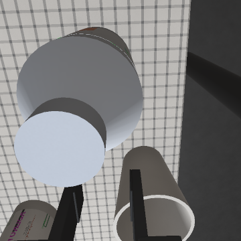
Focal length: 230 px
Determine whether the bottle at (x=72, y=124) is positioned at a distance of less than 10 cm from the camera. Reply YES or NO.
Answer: YES
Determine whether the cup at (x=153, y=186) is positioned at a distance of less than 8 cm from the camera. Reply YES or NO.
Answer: NO
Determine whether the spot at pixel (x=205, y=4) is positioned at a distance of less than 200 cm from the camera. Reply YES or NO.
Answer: YES
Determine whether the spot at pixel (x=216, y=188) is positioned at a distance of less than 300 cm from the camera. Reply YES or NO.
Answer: YES
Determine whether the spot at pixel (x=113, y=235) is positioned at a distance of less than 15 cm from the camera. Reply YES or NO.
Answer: NO
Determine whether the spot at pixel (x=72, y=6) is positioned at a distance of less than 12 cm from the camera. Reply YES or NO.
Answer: NO
